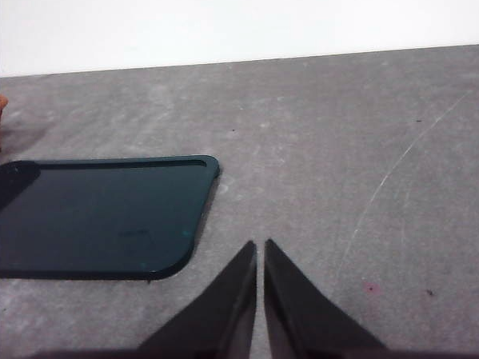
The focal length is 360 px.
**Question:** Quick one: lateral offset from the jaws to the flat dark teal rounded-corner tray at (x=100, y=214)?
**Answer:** 0.147 meters to the left.

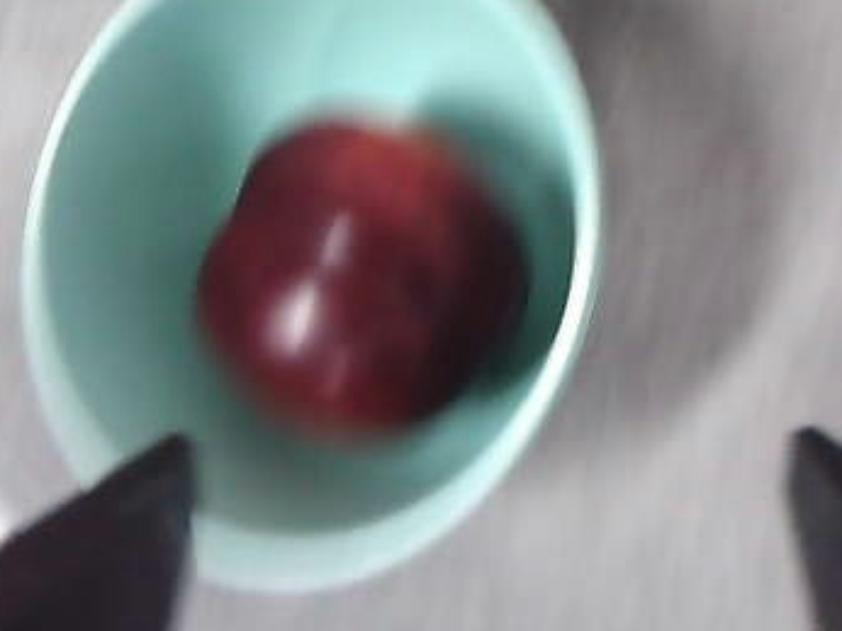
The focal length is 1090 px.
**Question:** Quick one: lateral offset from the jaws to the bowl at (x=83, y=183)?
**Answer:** 0.084 meters to the left.

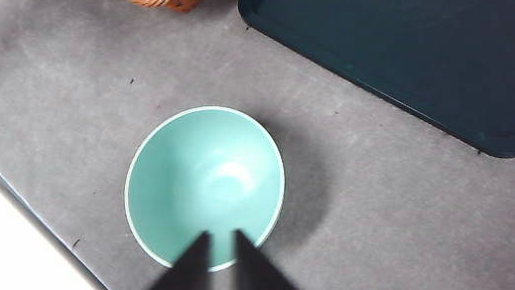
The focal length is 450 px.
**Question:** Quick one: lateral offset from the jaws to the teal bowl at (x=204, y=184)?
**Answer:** 0.013 meters to the left.

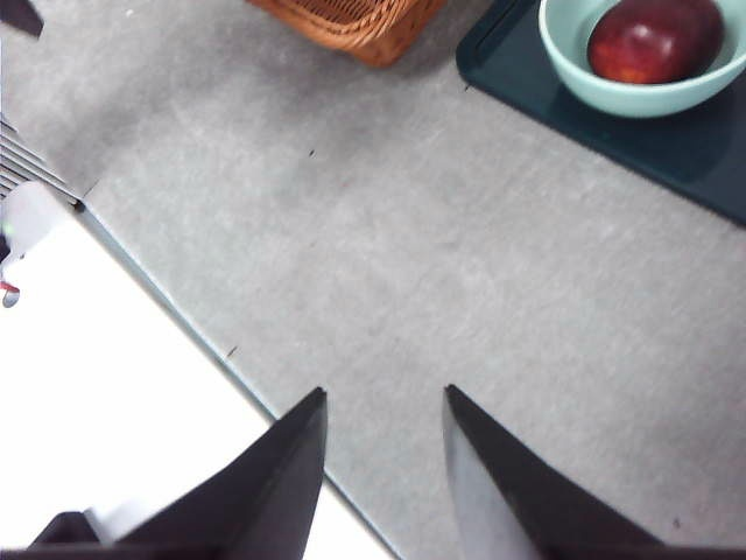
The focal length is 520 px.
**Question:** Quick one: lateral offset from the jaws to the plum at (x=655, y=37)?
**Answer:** 0.143 meters to the right.

